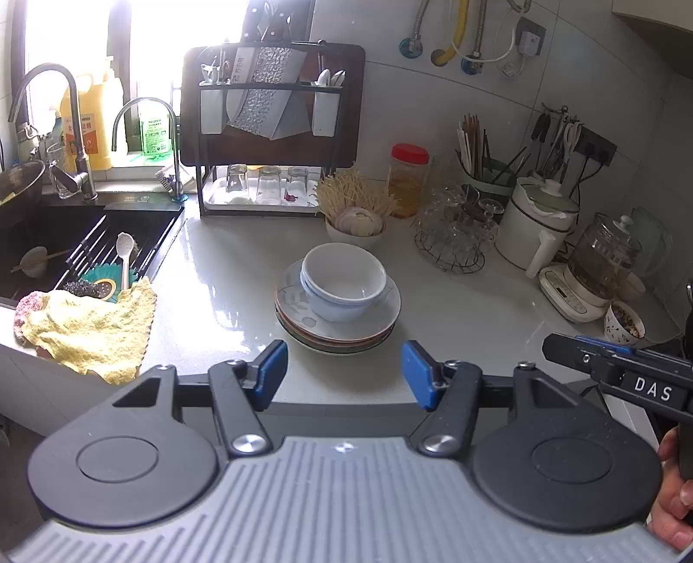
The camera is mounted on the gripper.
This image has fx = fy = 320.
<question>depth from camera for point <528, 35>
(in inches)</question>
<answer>21.8 in.</answer>
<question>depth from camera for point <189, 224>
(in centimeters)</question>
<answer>64.6 cm.</answer>
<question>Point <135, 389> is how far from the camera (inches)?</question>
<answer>3.0 in.</answer>
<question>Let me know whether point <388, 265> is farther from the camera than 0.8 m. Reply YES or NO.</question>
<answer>NO.</answer>
